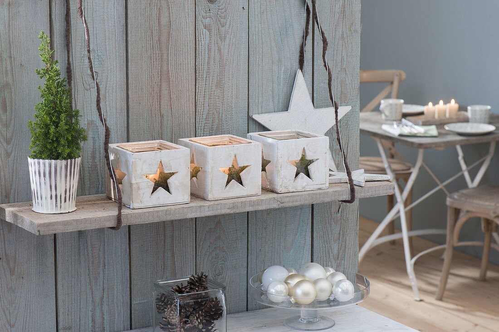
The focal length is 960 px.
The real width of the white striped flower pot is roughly 0.1 m.
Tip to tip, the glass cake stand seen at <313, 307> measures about 0.2 m.
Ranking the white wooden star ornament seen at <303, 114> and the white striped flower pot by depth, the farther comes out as the white wooden star ornament.
